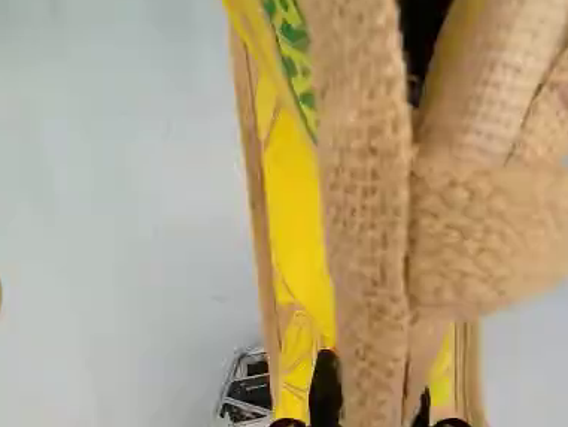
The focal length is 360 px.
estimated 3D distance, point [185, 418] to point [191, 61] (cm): 115
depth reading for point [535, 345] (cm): 123
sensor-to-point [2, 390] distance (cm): 125
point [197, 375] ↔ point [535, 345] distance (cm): 132
